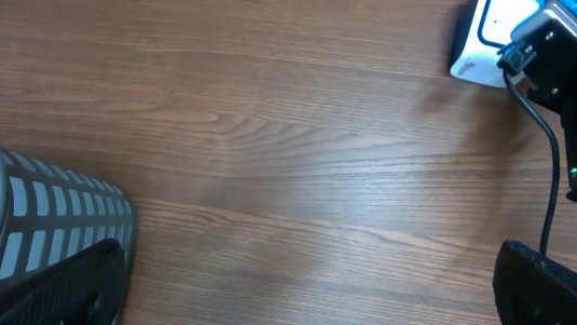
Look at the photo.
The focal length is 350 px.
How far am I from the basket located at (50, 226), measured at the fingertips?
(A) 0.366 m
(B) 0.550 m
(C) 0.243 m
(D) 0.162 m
(C) 0.243 m
